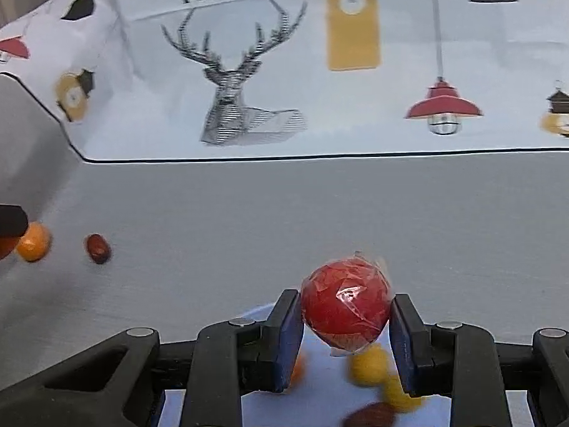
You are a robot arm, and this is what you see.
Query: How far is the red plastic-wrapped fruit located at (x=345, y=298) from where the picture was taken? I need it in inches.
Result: 5.2
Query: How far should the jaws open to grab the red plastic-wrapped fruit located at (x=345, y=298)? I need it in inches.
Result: 1.1
